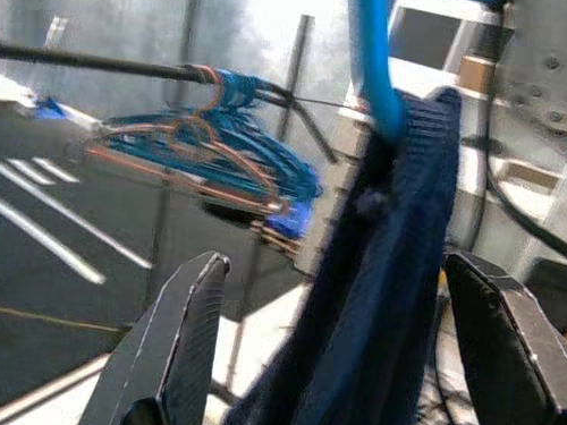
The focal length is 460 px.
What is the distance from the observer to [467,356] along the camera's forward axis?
0.297 feet

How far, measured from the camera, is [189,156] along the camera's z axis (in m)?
0.66

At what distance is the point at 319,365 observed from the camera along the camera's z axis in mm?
90

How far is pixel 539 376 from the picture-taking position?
6.8 centimetres

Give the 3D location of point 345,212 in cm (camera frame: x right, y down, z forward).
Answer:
(1.3, 0.0, 9.6)

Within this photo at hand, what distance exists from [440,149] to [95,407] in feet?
0.26

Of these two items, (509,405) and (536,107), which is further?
(536,107)

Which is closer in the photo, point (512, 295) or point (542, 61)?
point (512, 295)

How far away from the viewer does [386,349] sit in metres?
0.09

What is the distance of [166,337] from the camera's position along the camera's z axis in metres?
0.08

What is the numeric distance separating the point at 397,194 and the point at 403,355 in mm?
33

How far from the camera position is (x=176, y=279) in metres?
0.09

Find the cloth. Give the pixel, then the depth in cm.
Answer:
(388,313), 9.1 cm

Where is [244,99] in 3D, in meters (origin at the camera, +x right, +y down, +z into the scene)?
(-0.058, -0.171, 0.688)

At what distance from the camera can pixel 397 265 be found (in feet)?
0.30

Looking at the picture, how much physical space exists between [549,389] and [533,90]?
0.531ft

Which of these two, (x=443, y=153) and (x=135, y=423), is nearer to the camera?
(x=135, y=423)
